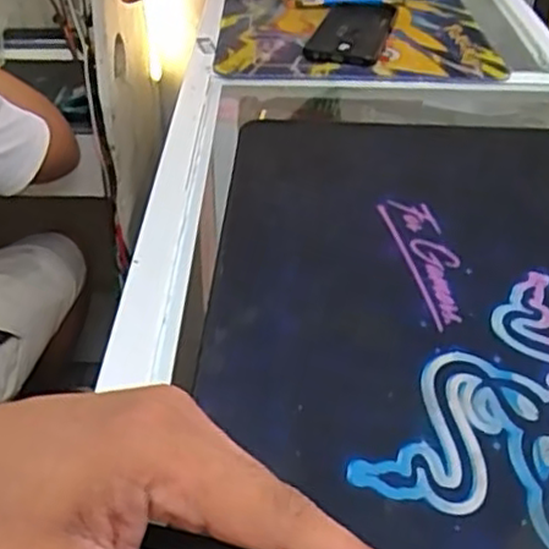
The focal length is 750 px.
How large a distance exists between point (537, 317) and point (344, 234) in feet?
0.46

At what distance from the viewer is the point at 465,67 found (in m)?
0.75

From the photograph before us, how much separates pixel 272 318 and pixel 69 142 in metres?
0.81

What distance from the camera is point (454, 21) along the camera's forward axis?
0.85m

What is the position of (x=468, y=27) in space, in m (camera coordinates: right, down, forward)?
(0.218, -0.278, 0.834)

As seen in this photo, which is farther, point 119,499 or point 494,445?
point 494,445

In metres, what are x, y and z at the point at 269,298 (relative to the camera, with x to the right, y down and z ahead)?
(-0.003, 0.015, 0.457)

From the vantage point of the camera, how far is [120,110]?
1292 mm

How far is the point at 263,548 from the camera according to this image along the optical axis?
21.2 centimetres

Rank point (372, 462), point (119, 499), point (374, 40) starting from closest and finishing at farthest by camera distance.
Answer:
point (119, 499)
point (372, 462)
point (374, 40)

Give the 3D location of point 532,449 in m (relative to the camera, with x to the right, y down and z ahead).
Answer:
(0.127, 0.086, 0.372)

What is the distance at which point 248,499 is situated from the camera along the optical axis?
0.21 m

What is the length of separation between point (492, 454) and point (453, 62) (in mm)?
501

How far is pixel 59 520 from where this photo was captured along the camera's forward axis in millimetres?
207

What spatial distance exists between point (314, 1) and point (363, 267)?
51.0 cm

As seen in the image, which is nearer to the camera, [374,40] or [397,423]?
[397,423]

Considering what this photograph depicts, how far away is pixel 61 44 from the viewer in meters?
1.44

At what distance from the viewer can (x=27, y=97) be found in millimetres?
1155

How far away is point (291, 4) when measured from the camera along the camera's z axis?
0.87m

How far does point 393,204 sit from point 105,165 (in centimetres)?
79.7

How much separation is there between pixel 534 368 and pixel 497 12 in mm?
616

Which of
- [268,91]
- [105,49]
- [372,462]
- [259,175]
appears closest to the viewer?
[372,462]

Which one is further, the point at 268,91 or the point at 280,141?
the point at 268,91
